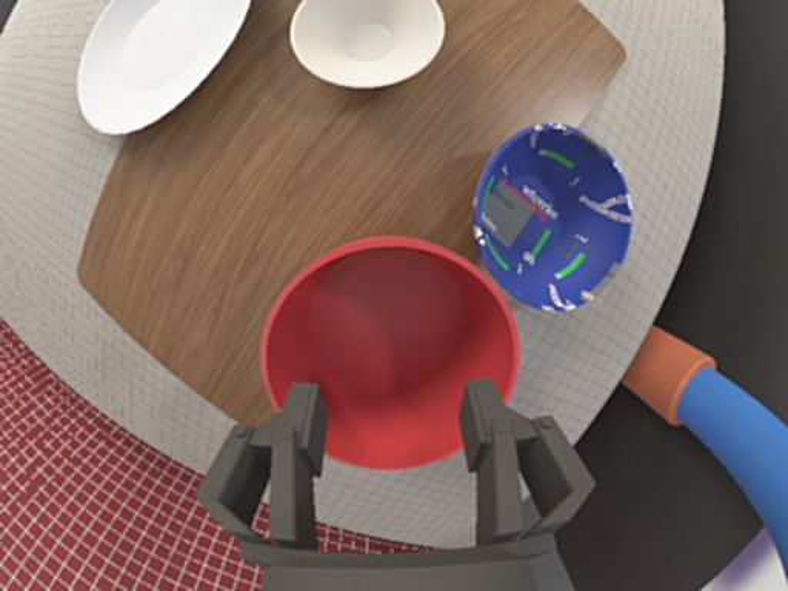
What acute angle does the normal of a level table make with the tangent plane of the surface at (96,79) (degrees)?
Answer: 56°
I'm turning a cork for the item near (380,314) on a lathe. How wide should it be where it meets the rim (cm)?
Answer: 12 centimeters
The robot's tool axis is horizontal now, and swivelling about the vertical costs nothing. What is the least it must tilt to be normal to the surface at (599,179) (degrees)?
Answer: 25°
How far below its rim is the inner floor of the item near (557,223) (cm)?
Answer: 4 centimeters
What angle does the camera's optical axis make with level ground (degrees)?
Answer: 75°
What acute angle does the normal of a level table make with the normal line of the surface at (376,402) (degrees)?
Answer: 78°
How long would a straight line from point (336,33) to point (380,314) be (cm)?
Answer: 19 centimeters
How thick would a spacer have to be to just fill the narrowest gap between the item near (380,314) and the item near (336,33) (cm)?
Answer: 9 centimeters
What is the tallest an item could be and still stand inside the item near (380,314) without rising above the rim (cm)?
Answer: 7 centimeters
